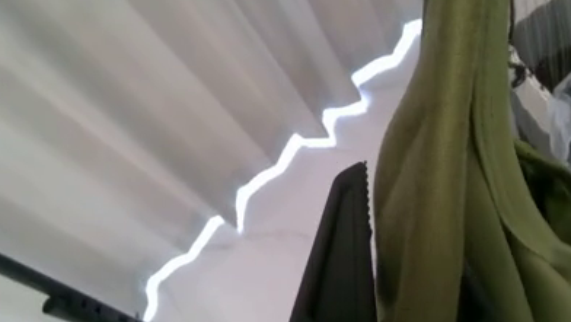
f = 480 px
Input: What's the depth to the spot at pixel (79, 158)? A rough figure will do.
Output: 4ft
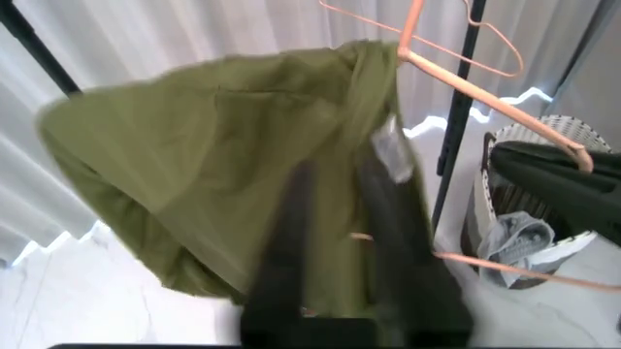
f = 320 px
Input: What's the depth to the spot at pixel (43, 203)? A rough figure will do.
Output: 5ft
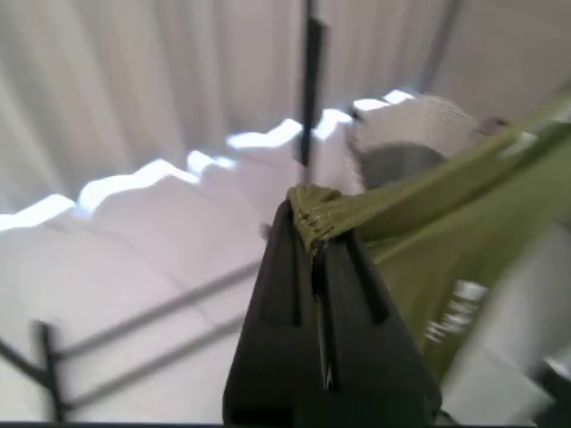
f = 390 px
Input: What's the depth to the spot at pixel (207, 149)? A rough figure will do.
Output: 5ft
